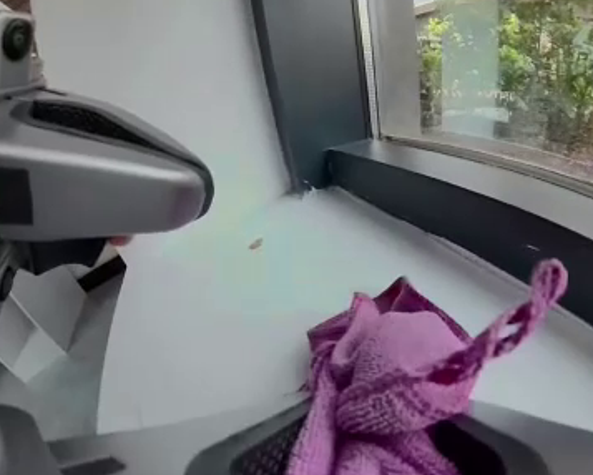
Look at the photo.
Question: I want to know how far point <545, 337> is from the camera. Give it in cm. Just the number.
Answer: 8.4

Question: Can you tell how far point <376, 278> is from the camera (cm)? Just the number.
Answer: 17.2

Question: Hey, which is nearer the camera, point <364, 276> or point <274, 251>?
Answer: point <364, 276>

